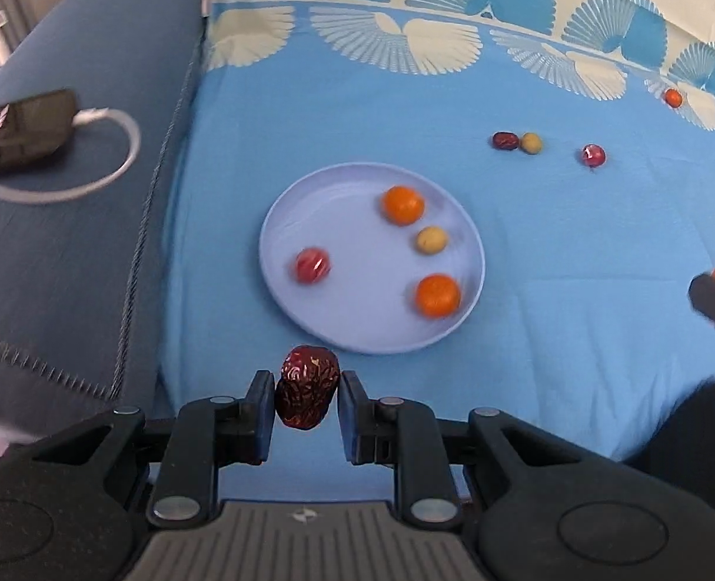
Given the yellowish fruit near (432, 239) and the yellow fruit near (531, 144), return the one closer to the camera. The yellowish fruit.
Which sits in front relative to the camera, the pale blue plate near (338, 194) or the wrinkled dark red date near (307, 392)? The wrinkled dark red date.
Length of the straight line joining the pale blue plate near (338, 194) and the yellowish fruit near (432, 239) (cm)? Around 10.4 cm.
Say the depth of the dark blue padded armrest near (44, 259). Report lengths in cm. Around 22.1 cm.
